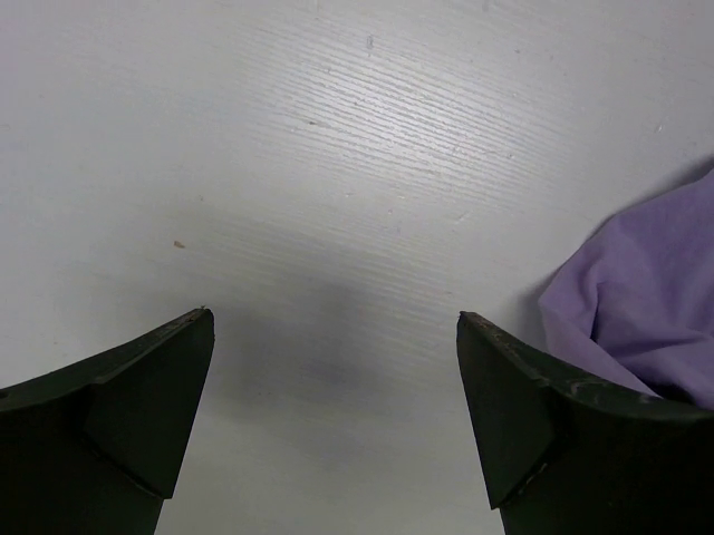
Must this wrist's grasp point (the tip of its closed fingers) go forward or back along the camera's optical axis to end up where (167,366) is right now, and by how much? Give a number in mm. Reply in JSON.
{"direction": "back", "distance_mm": 34}

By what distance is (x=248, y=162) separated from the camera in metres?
0.24

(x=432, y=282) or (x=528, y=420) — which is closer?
(x=528, y=420)

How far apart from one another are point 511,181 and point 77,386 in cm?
22.9

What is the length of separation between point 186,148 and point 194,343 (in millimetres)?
145

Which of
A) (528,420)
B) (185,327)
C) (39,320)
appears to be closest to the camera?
(528,420)

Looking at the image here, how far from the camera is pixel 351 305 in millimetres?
259

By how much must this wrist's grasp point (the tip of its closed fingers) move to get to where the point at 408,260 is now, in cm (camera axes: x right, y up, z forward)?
(4.0, 2.3, 10.5)

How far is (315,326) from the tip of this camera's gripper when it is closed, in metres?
0.11

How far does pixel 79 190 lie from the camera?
0.24m

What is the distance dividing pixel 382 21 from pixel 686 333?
0.798 feet

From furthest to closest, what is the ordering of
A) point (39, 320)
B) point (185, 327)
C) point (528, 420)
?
point (39, 320) → point (185, 327) → point (528, 420)

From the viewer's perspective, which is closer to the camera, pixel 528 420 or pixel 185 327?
pixel 528 420

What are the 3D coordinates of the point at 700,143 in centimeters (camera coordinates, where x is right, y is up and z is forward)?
(19.8, 7.2, 24.4)

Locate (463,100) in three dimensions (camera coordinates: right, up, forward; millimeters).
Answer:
(63, 93, 237)

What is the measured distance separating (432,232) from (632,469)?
20.0cm

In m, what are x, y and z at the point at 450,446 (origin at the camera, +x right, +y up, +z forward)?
(0.065, -0.111, 0.278)

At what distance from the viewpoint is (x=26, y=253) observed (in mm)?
250

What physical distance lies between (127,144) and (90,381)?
19.2 cm

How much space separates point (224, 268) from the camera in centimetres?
25.3

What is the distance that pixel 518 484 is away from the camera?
0.10m

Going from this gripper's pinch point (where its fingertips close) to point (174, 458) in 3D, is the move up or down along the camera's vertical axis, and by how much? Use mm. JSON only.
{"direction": "down", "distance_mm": 35}

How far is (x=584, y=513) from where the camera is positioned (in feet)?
0.23

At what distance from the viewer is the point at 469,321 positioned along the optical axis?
13.5 cm

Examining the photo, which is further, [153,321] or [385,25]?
[153,321]

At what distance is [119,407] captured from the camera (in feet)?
0.30

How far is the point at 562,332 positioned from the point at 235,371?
19.4 cm
